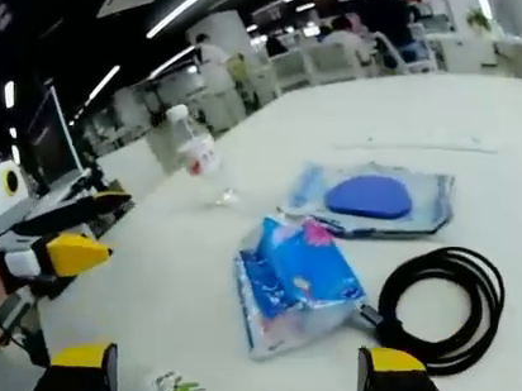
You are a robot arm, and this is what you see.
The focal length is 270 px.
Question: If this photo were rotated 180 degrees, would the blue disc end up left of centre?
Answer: yes

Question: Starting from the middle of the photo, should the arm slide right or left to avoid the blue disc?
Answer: left

